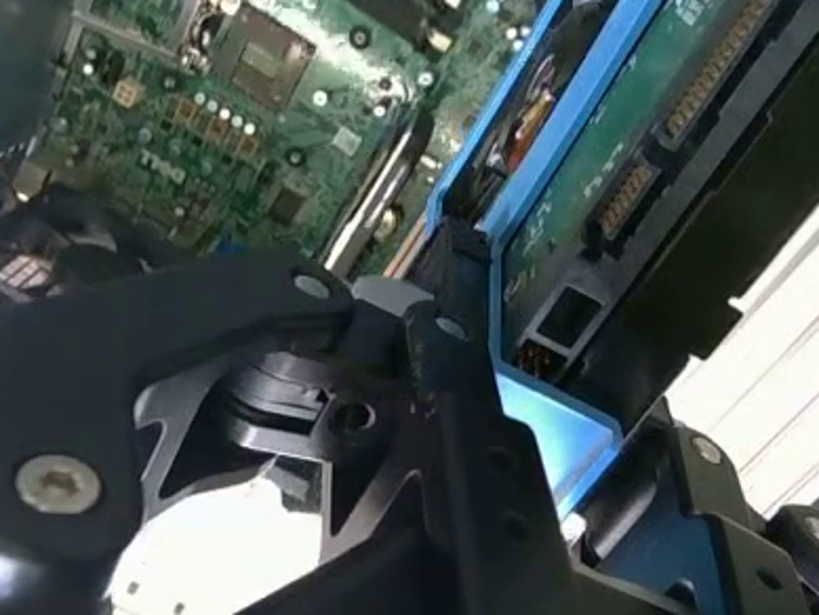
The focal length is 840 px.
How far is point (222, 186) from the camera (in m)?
0.47
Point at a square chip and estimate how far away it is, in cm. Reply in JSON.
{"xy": [262, 57], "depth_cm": 42.9}
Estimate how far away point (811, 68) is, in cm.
10.6
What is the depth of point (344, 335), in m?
0.12
